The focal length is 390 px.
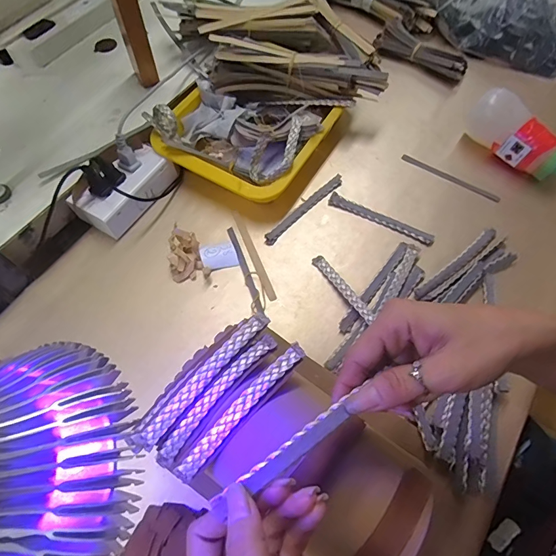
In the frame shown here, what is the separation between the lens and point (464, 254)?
45.7 centimetres

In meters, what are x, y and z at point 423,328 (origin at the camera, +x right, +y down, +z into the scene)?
(0.088, 0.030, 0.239)

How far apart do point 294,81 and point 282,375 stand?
1.349 ft

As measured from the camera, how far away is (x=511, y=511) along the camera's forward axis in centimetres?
36.8

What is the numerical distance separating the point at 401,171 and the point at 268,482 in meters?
0.434

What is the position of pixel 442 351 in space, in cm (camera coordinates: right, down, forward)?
(9.7, 4.3, 23.2)

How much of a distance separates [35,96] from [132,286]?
33.4cm

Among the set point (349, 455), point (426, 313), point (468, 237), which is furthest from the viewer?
point (468, 237)

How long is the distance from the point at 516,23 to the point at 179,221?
1.891 feet

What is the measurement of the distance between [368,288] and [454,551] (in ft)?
0.834

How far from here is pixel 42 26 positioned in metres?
0.586

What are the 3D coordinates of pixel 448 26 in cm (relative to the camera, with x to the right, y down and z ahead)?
(26.6, -39.2, 61.6)

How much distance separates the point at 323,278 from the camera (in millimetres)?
458

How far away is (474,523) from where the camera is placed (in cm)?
34.9

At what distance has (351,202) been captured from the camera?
1.625 feet

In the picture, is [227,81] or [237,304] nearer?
[237,304]

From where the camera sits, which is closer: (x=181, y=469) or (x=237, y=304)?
(x=181, y=469)

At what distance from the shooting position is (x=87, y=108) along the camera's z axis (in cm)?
54.4

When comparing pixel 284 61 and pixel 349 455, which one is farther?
pixel 284 61

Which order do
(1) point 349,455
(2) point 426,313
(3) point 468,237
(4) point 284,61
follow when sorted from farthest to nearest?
(4) point 284,61 → (3) point 468,237 → (1) point 349,455 → (2) point 426,313

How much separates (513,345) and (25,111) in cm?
63.5

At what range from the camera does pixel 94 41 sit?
60.3cm

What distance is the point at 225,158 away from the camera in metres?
0.530
